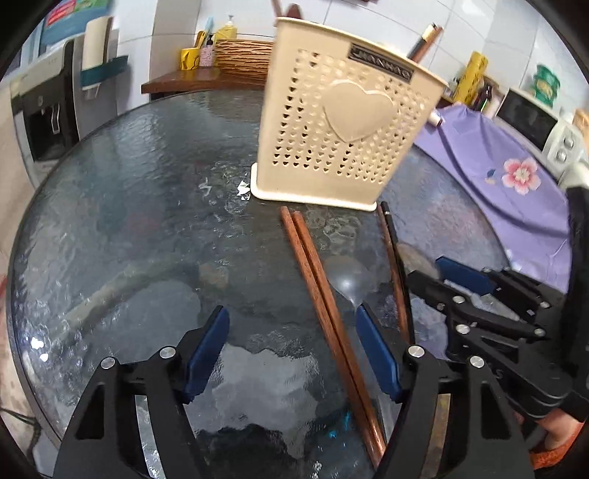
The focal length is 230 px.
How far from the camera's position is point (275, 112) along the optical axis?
0.457 ft

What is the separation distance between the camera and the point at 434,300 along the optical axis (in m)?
0.122

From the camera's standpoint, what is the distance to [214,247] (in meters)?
0.160

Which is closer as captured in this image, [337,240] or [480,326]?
[480,326]

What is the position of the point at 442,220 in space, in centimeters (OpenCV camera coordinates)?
(21.0, -3.8, 27.0)

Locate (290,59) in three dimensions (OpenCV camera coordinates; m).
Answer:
(-0.002, -0.119, 0.106)

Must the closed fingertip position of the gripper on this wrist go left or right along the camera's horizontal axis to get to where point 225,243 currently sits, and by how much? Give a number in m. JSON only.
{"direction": "left", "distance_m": 0.051}

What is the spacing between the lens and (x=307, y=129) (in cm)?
15.4

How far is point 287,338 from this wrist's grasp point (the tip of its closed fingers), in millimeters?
21

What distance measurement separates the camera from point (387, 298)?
0.165m

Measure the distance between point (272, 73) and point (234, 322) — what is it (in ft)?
0.534

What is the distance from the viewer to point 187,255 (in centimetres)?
15.1

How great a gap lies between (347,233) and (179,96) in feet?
1.605

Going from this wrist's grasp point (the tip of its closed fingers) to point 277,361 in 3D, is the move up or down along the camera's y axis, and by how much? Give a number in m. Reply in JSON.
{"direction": "down", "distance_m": 0.032}

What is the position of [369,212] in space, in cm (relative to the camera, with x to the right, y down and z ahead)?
(8.1, -3.8, 23.0)

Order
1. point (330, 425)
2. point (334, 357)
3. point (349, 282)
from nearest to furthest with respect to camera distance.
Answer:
point (330, 425)
point (334, 357)
point (349, 282)

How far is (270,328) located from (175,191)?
0.499 ft

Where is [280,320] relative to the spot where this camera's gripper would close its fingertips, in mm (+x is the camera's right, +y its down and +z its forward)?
(-9, 11, 7)

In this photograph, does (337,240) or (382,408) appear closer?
(382,408)

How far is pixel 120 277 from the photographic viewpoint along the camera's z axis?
124mm

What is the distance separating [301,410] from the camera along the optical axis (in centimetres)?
10.4

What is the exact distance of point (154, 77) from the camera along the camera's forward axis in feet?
1.695

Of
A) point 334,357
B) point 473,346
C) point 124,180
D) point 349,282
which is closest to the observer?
point 473,346

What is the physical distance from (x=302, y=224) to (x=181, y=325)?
0.120m

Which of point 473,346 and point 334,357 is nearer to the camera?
point 473,346

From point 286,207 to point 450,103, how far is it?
1.217 m

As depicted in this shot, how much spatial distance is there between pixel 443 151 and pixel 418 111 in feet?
2.059
